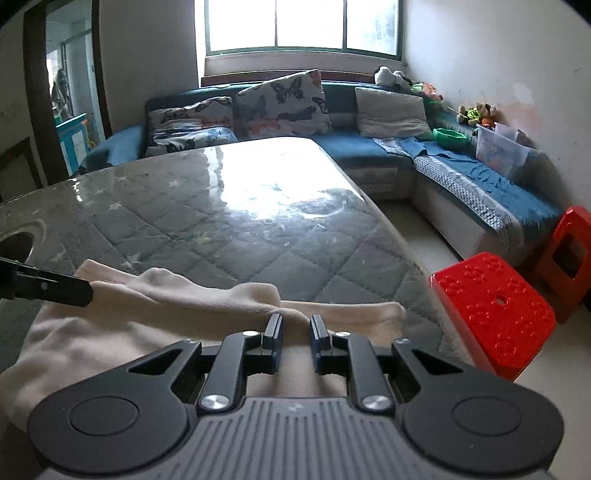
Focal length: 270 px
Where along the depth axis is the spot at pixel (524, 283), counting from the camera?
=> around 480 mm
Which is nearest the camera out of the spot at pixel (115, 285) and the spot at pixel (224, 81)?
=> the spot at pixel (115, 285)
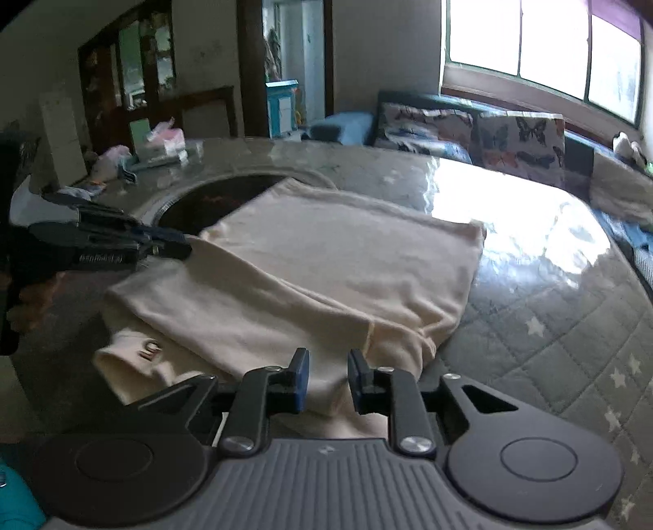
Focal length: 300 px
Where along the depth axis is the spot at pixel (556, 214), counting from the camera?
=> around 401 mm
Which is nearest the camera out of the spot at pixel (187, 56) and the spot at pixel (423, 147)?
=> the spot at pixel (423, 147)
